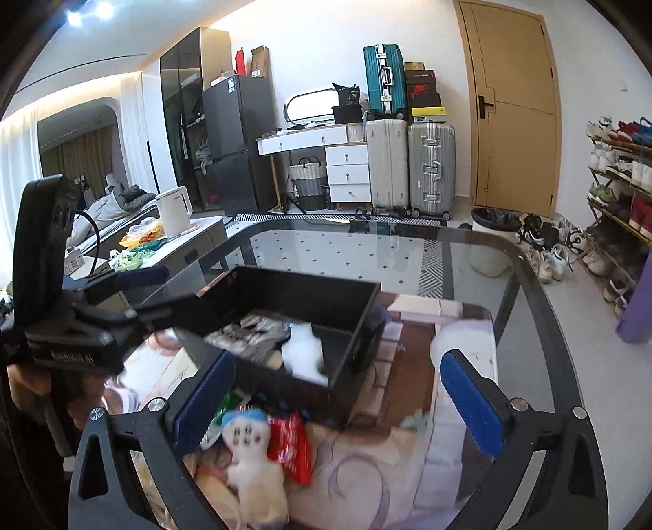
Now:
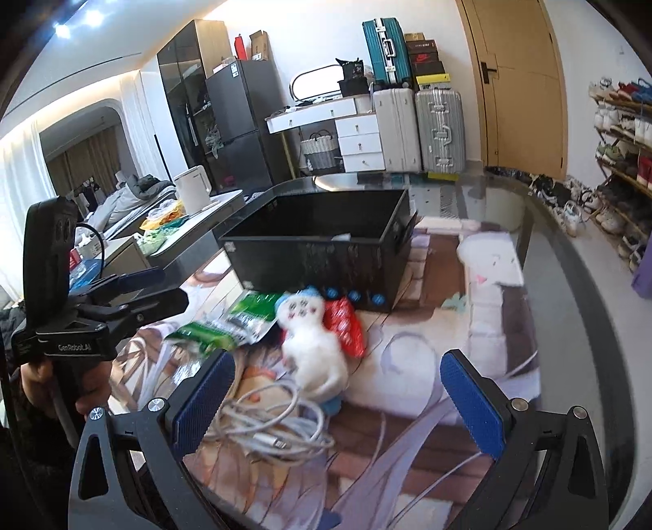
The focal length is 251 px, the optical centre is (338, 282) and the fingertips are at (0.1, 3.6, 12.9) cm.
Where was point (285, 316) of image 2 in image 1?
[230, 441]
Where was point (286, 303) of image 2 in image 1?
[231, 425]
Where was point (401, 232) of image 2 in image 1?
[365, 343]
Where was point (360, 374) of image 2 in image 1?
[305, 494]
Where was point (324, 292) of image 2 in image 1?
[274, 404]
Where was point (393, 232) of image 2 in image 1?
[352, 357]
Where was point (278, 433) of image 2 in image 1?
out of view
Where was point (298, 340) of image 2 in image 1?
[241, 472]
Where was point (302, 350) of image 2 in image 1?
[244, 484]
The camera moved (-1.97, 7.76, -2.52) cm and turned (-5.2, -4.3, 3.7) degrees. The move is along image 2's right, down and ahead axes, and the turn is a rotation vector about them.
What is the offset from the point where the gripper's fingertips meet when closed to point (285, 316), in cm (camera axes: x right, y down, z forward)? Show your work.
Same point in image 1: (230, 441)
Lens distortion: too large to triangulate
Estimated depth ≈ 18.0 cm
Right of the camera = (x - centre x) · depth / focal length = (285 - 338) · 18.0 / 251 = -3.8 cm
Down from the camera = (y - centre y) · depth / focal length = (316 - 282) · 18.0 / 251 = 2.4 cm
Offset = (right, down, depth) - fingertips = (-3.8, 2.4, 18.0) - (0.1, 3.6, 12.9) = (-3.9, -1.2, 5.1) cm
Between the fingers? no
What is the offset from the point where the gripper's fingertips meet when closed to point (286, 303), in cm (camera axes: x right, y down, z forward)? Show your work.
Same point in image 1: (231, 425)
Lens distortion: too large to triangulate
Estimated depth ≈ 18.6 cm
Right of the camera = (x - centre x) · depth / focal length = (286 - 338) · 18.6 / 251 = -3.9 cm
Down from the camera = (y - centre y) · depth / focal length = (303 - 282) · 18.6 / 251 = 1.6 cm
Offset = (right, down, depth) - fingertips = (-3.9, 1.6, 18.6) - (0.1, 3.6, 12.9) = (-4.0, -2.0, 5.7) cm
Between the fingers? no
